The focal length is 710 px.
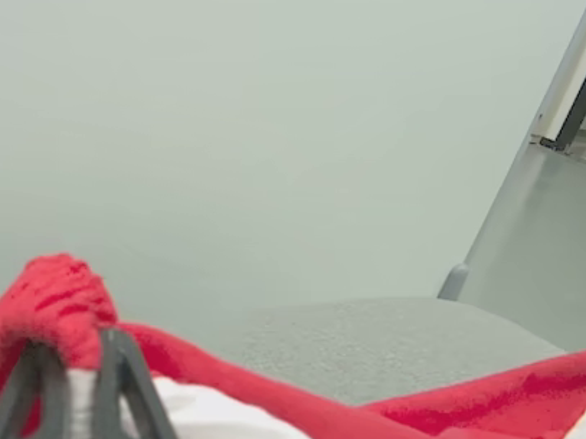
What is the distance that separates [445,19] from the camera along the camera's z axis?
103.6cm

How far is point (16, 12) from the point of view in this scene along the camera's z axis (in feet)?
2.079

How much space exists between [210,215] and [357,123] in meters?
0.235

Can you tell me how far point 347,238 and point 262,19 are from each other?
38.2 cm

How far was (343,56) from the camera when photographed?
941mm

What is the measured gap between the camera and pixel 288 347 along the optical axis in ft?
1.823

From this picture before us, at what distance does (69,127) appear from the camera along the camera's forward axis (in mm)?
717

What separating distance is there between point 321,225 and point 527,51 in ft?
1.273

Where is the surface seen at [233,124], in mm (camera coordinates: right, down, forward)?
(-69, -111, 867)

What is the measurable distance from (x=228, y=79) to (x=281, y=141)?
5.05 inches

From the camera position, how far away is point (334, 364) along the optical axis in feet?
1.802

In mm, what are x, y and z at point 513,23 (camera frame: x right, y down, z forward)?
(282, -260, 1129)

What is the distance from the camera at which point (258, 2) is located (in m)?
0.818

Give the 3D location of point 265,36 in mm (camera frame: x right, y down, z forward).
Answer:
(-33, -203, 846)

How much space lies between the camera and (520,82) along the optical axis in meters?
1.201

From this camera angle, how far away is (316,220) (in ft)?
3.403
